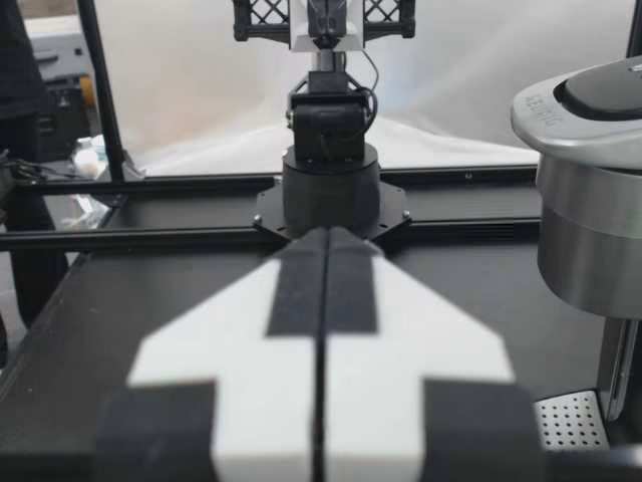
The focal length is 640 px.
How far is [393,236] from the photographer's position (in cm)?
80.6

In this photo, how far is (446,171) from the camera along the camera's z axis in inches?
38.15

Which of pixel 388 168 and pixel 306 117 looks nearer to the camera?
pixel 306 117

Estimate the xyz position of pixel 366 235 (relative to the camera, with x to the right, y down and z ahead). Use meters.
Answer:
(0.058, -0.018, 0.775)

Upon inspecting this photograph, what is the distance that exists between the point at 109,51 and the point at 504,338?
2.220 ft

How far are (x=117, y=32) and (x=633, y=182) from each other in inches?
31.65

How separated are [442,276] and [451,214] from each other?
0.534 ft

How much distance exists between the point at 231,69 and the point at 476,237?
0.448 metres

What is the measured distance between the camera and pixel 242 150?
1.019 metres

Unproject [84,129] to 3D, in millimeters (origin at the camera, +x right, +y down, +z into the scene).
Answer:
(-1101, -573, 3011)

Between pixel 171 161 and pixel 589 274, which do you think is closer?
pixel 589 274

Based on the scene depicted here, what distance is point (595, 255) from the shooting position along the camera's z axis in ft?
1.072

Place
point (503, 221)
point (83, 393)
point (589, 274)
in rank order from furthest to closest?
point (503, 221) → point (83, 393) → point (589, 274)

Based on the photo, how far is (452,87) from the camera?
3.306 feet

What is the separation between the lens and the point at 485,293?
700 mm

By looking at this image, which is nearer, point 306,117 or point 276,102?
point 306,117

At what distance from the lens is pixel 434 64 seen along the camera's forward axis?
1.001 m

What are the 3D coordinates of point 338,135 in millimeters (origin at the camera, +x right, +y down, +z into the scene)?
(24, -135, 746)

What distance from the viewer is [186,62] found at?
95.0 cm

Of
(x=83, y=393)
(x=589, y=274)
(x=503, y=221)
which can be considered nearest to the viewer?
(x=589, y=274)

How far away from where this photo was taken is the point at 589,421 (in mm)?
481

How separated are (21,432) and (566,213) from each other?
1.528 ft
